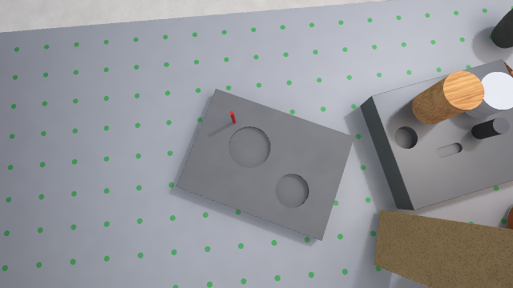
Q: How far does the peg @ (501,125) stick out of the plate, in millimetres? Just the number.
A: 33
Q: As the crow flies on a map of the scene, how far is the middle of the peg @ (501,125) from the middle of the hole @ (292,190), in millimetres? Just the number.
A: 236
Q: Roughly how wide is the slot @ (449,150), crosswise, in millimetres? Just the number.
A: 12
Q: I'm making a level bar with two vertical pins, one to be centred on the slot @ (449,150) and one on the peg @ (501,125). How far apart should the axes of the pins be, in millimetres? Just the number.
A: 45
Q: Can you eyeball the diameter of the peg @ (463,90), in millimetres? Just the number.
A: 42
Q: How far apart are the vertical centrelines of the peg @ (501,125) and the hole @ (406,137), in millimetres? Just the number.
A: 89
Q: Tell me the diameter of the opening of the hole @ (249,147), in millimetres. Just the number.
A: 54
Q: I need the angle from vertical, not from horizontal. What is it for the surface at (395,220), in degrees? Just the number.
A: 19
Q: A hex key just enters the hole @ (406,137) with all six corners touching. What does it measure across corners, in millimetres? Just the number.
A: 28
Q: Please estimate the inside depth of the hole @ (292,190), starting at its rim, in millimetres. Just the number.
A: 7
